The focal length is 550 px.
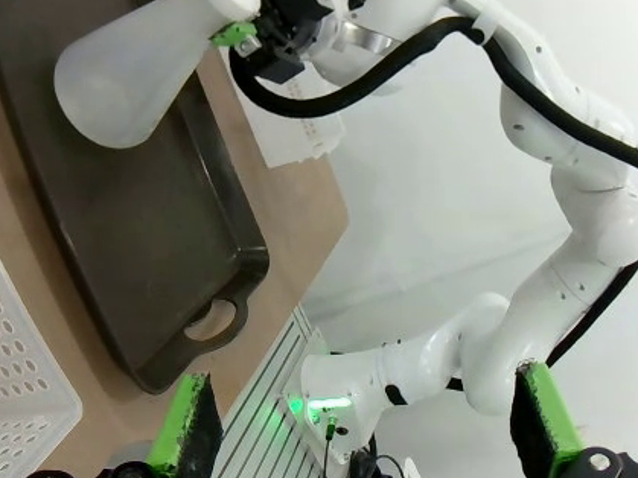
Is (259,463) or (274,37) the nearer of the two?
(274,37)

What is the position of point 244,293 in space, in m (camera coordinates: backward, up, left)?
(-0.569, -0.056, 0.078)

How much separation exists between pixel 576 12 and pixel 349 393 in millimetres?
1183

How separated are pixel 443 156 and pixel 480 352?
33.97 inches

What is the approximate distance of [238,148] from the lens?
27.96 inches

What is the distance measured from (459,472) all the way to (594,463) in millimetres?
2061

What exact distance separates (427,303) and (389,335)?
0.171 metres

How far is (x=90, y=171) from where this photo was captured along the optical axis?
430mm

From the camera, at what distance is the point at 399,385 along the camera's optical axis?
0.926 meters

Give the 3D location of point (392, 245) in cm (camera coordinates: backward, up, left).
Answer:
(-172.6, -2.2, -22.9)

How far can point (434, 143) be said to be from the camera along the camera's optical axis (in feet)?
5.210

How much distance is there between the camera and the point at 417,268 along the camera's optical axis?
5.687 feet

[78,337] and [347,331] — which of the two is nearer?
[78,337]

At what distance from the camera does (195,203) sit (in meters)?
0.573

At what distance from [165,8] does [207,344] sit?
282 millimetres

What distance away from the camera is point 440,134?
157.4 centimetres

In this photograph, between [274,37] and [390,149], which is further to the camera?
[390,149]

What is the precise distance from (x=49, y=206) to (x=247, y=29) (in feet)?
0.628

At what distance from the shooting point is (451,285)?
1727mm

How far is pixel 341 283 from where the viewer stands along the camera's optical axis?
179.4cm

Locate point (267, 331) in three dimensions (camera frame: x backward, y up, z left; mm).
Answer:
(-637, -107, 61)

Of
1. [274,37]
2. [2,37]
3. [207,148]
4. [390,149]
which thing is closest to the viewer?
[2,37]

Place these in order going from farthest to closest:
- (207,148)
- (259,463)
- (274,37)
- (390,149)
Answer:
(390,149) > (259,463) > (207,148) > (274,37)
